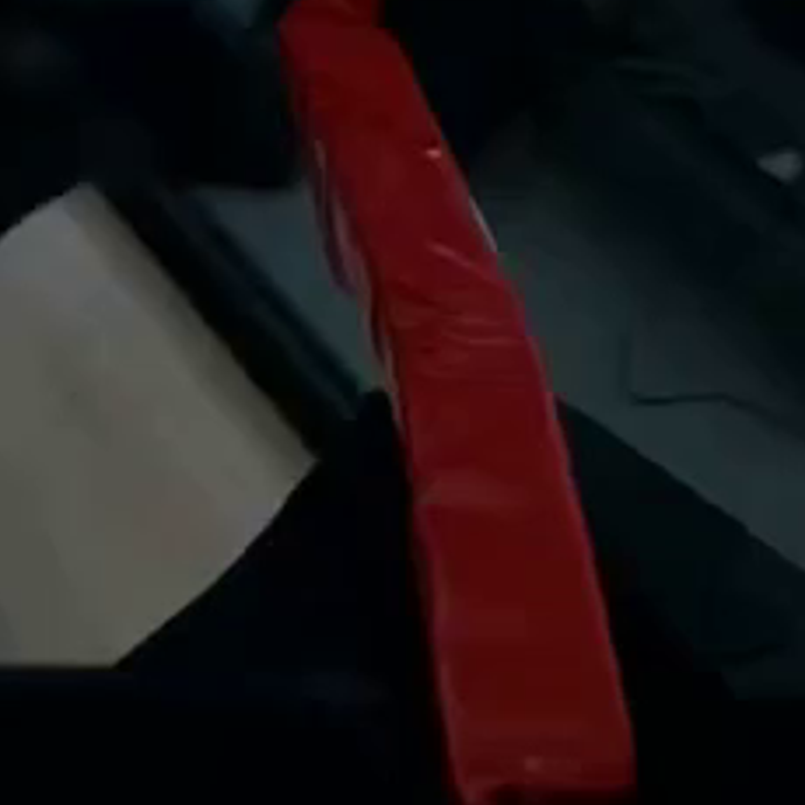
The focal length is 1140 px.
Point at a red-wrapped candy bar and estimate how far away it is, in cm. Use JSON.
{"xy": [446, 432], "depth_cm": 8.0}
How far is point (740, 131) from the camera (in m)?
2.949
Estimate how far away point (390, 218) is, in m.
0.099
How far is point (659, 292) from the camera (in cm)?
257.9
